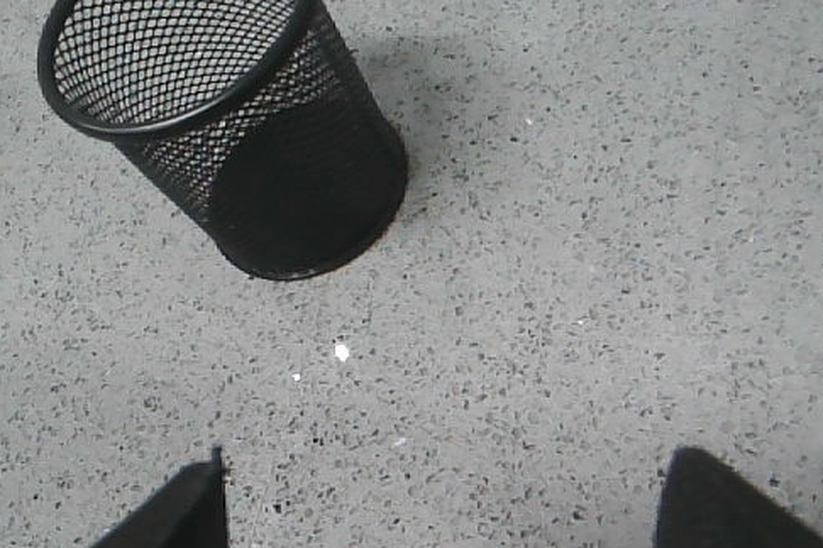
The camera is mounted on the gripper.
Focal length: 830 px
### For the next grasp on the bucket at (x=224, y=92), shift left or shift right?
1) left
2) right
1)

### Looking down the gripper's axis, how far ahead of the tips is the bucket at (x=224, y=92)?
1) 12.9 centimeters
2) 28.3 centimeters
1)

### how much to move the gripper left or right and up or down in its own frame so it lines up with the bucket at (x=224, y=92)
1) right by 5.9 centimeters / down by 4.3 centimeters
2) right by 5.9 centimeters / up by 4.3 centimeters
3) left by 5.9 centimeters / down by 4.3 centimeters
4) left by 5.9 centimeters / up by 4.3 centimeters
4)

